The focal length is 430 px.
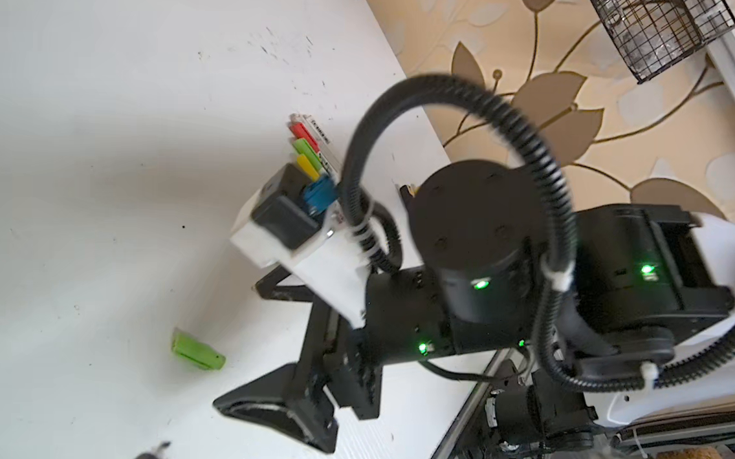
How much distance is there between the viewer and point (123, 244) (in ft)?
1.11

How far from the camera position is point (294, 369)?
246 millimetres

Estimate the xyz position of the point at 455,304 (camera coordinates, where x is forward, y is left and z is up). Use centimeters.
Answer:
(20.4, -4.2, -3.3)

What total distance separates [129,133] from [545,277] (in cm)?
35.3

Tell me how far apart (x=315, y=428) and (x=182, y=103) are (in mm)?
320

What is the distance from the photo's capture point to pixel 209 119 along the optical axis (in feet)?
1.45

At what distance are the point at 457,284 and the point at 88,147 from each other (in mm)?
316

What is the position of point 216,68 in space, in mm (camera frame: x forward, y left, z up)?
(476, 162, 162)

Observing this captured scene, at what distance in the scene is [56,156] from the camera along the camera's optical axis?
33.1 cm

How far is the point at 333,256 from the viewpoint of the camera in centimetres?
23.7

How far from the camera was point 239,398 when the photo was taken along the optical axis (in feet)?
0.86

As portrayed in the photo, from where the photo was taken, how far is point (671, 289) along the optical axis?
20.6cm

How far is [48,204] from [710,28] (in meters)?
0.74

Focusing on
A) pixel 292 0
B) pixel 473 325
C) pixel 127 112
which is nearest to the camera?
pixel 473 325

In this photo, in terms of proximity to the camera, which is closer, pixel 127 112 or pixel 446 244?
pixel 446 244

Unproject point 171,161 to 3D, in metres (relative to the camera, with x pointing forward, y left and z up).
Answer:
(0.395, 0.174, 0.057)

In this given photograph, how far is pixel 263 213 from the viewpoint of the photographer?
0.724 feet

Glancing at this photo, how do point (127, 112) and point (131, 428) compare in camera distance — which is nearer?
point (131, 428)

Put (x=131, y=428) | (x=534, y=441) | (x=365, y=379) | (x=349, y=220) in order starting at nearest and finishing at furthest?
1. (x=349, y=220)
2. (x=365, y=379)
3. (x=131, y=428)
4. (x=534, y=441)

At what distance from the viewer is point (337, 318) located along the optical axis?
26.1cm

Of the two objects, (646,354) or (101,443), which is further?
(101,443)

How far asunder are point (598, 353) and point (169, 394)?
286 mm

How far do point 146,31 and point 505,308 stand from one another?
422 mm
